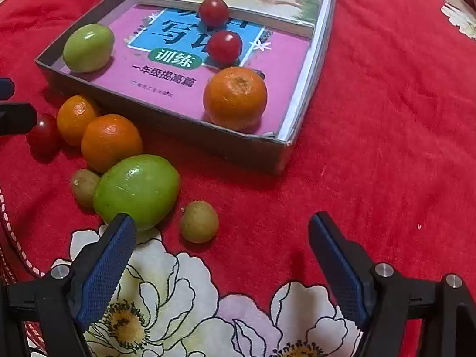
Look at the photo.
### Identify the direction, left or right, in which the big green fruit seen at 137,191 must move to be horizontally centred in the picture.
[A] right
[B] left
A

### With the gripper camera view in mind, would the small brownish fruit seen at 199,221 be narrower than 1.7 inches?
[A] Yes
[B] No
A

### Express, in the camera's frame, the shift needed to bring the small brownish fruit seen at 199,221 to the location of the big green fruit seen at 137,191: left/right, up/down, forward/back.
[A] right: 1.3 inches, up: 0.6 inches, back: 0.1 inches
[B] left: 1.3 inches, up: 0.6 inches, back: 0.1 inches
B

